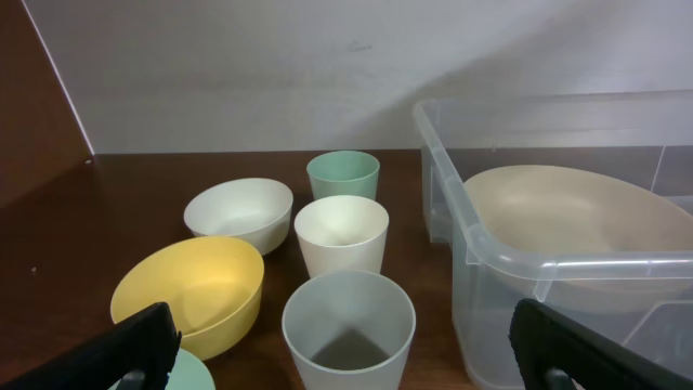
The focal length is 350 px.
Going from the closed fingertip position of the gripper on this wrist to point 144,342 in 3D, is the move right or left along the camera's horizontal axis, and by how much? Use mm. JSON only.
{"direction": "left", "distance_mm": 46}

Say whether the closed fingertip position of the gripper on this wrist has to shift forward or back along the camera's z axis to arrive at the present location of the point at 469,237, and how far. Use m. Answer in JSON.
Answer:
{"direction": "forward", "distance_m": 0.101}

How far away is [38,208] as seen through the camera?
51.0 cm

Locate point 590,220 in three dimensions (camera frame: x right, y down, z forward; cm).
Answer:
(26.5, 2.7, 38.2)

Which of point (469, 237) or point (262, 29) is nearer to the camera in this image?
point (469, 237)

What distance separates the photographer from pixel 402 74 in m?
0.57

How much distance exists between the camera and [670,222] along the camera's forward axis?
12.59 inches

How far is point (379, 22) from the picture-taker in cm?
53.4

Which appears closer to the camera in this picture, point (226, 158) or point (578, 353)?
point (578, 353)

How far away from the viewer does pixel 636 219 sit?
349 millimetres

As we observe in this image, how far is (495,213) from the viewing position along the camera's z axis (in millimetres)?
398

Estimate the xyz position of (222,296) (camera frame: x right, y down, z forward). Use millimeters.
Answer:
(-119, 95, 331)

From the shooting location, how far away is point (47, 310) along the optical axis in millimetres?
335

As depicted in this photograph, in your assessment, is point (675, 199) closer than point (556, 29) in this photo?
Yes

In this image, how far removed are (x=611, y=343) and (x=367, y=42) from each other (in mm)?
551

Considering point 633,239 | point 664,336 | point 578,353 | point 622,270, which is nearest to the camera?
point 578,353

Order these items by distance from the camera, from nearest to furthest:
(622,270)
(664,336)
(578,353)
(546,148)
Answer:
(578,353), (622,270), (664,336), (546,148)

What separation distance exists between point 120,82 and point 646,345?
0.76 metres

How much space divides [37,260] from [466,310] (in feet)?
1.54

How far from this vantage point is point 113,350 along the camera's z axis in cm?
7.0

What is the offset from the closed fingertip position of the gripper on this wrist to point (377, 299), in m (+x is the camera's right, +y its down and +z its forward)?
(0.021, 0.037, 0.145)

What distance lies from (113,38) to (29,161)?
24.2 centimetres

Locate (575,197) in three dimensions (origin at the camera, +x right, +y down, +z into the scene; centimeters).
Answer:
(25.7, 0.2, 39.5)

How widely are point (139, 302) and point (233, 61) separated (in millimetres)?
422

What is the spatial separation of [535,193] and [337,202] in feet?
0.80

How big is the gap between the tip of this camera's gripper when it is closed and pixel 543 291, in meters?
0.14

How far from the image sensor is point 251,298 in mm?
269
